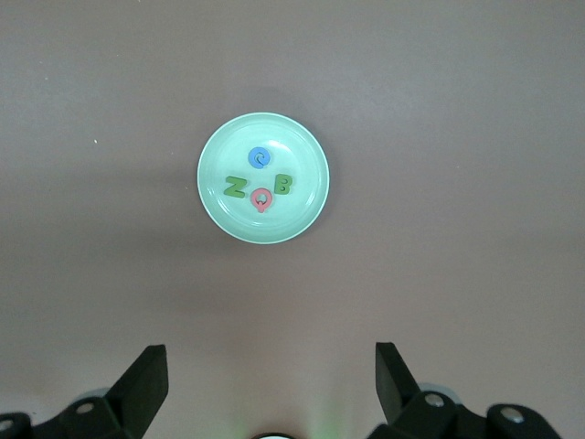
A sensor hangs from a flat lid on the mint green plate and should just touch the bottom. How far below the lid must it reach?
19 mm.

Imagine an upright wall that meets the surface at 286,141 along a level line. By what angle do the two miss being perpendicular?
6 degrees.

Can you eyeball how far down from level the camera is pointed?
76 degrees.

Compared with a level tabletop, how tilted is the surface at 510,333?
0 degrees.

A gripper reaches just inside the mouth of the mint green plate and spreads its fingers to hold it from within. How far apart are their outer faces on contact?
187 mm.

